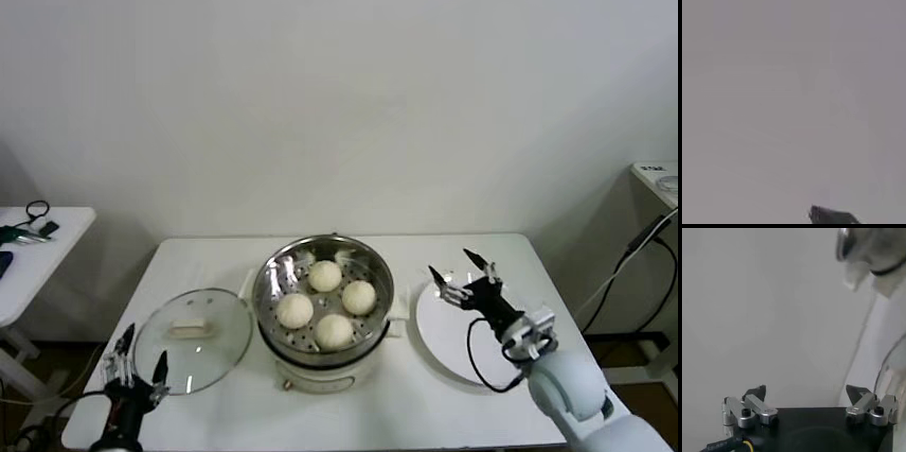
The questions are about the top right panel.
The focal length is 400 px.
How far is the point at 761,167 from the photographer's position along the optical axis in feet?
1.866

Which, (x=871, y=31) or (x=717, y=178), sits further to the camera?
(x=717, y=178)

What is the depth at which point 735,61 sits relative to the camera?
566mm

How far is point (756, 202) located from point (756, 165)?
55 millimetres

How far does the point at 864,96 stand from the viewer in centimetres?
52.6

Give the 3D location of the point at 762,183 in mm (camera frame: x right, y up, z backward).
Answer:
(-46, -102, -570)

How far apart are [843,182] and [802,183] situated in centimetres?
5.4

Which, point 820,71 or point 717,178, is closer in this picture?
point 820,71

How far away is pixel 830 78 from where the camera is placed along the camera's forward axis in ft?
1.758

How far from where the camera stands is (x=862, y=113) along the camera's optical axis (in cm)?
52.8

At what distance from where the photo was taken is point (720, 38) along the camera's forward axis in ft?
1.867

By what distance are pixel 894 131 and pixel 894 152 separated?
0.084 ft

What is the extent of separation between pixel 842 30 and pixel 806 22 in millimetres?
48

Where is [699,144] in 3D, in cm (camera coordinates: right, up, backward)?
(-14.3, -4.9, -59.0)

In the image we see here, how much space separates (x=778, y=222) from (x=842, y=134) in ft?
0.507

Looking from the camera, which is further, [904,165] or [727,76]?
[727,76]

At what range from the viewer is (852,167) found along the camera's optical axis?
0.538 m

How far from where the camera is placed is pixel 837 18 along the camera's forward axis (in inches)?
20.91

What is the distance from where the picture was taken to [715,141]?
22.94 inches

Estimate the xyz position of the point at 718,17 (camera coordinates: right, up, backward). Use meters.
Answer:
(-0.108, 0.135, -0.568)

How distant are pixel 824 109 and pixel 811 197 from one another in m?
0.121
